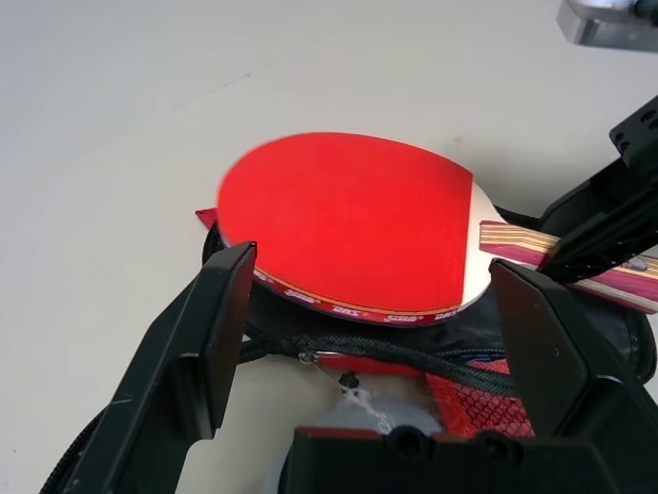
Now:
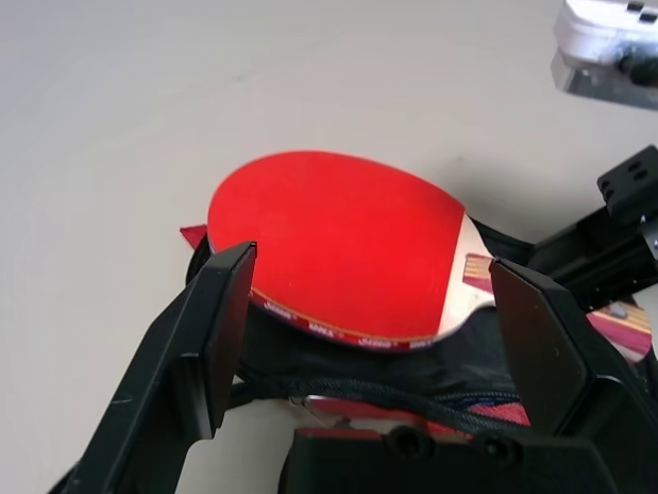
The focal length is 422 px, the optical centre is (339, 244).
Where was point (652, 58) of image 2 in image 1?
out of view
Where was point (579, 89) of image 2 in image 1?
[592, 40]
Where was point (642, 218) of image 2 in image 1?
out of view
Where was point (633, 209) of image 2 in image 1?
[649, 159]
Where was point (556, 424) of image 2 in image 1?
on the gripper
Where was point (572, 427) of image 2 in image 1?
on the gripper
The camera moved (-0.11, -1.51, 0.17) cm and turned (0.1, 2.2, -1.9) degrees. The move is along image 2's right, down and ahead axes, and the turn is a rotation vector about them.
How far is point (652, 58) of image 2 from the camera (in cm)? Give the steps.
Match in image 1: out of view, so can't triangulate
Estimated depth: about 15.0 cm
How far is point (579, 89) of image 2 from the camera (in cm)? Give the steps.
Match in image 1: (592, 40)
Lens distortion: small
Corrected for the turn = (592, 40) rotated by (-0.1, -2.2, 1.9) degrees = (577, 53)
Disparity in y = 53 - 89 = -36 px
Pixels from centre = 53 - 244 = -191 px
Depth = (focal length * move down - pixels from centre * move ahead) / disparity = (422 * (-1.51) - (-191) * 0.17) / (-36) = (-637.22 - (-32.47)) / (-36) = -604.75 / (-36) = 16.8 cm
